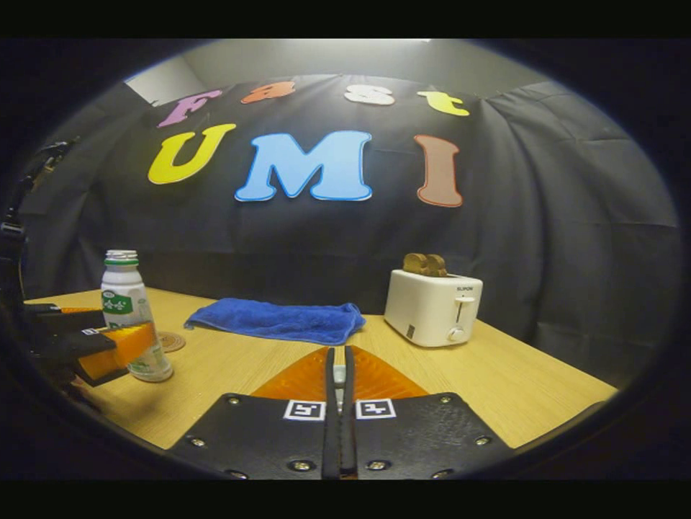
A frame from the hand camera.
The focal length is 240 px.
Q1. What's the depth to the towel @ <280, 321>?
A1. 41.5 centimeters.

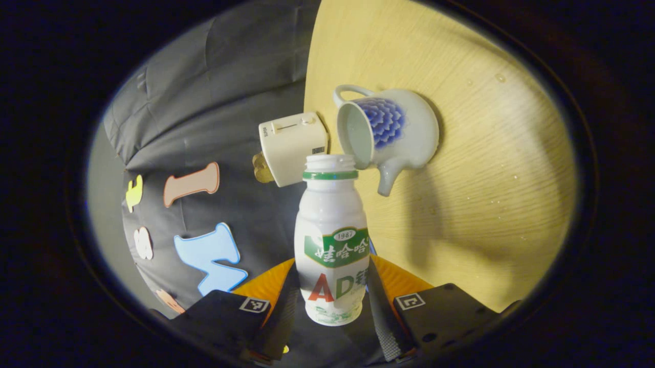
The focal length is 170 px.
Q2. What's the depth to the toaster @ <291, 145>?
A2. 37.2 centimeters.

